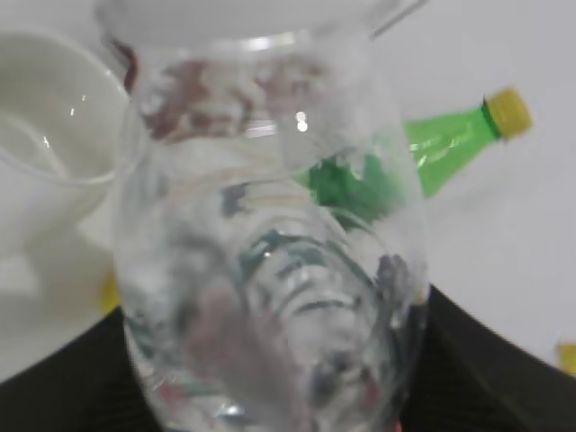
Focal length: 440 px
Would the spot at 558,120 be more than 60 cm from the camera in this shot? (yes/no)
No

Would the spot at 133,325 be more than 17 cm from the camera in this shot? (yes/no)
No

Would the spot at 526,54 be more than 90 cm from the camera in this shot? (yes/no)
No

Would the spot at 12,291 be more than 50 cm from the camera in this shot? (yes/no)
No

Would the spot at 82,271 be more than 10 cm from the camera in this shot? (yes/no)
Yes

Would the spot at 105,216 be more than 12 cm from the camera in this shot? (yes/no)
Yes

